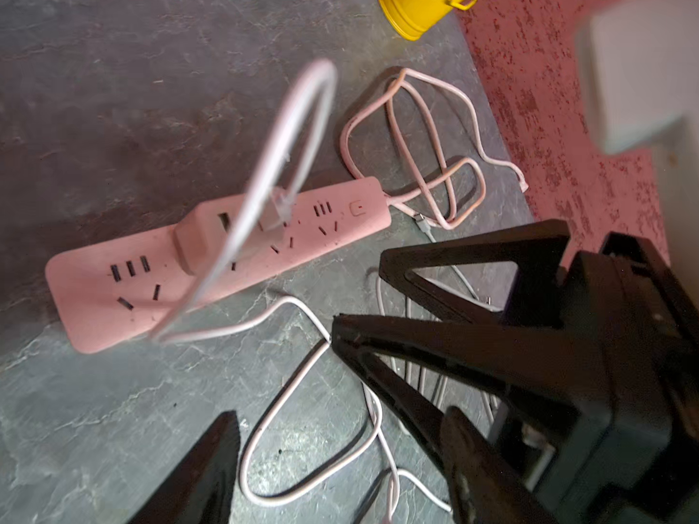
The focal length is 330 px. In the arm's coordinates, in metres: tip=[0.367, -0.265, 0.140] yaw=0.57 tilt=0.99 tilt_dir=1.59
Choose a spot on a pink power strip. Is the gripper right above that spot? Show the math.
Pink power strip: at (117, 282)
Going straight down, the gripper lands at: (203, 390)
Error right in the image: about -0.055 m
Error up in the image: about 0.048 m
Image right, in the arm's axes = (cos(yaw), sin(yaw)) = (cos(0.57), sin(0.57)) = (0.842, 0.540)
Image up, in the arm's axes = (-sin(yaw), cos(yaw)) = (-0.540, 0.842)
Move = error right * image right + error up * image up = -0.055 * (0.842, 0.540) + 0.048 * (-0.540, 0.842) = (-0.072, 0.011) m
Goal = tip + move = (0.367, -0.265) + (-0.072, 0.011) = (0.295, -0.254) m
Length of the move = sqrt((-0.072)^2 + 0.011^2) = 0.073 m
Lined up (within 0.02 m)? 0.073 >= 0.02, so no
